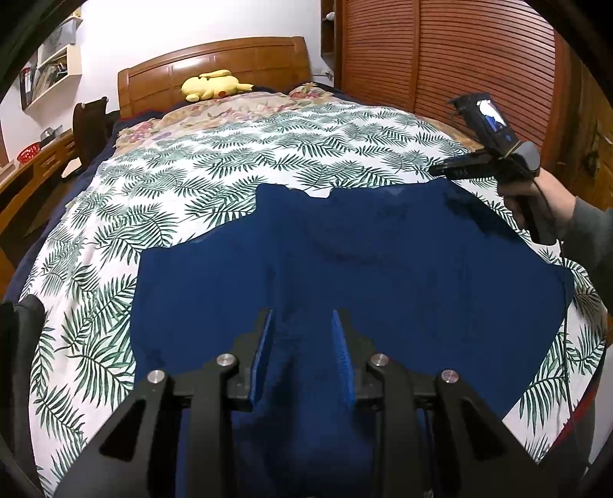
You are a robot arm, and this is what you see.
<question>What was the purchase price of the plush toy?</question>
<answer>The photo cannot show that.</answer>
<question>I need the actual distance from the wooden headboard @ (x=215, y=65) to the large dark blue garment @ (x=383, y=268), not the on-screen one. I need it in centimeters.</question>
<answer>179.2cm</answer>
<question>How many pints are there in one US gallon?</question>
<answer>Eight pints.</answer>
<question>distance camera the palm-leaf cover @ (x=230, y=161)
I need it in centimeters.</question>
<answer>50.3cm</answer>
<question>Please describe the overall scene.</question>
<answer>The scene is a bedroom in which a dark blue cloth is spread over a bed with a leaf-patterned cover, and a yellow plush toy lies near the wooden headboard. A slatted wooden wardrobe stands behind the bed, and a hand on the right holds a black device with a small screen. Two dark gripper jaws extend into the foreground.</answer>
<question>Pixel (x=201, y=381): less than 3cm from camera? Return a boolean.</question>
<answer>false</answer>
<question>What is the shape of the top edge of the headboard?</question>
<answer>The top edge of the headboard is gently curved, forming a shallow arch.</answer>
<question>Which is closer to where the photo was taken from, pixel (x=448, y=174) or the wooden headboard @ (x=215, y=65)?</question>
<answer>pixel (x=448, y=174)</answer>
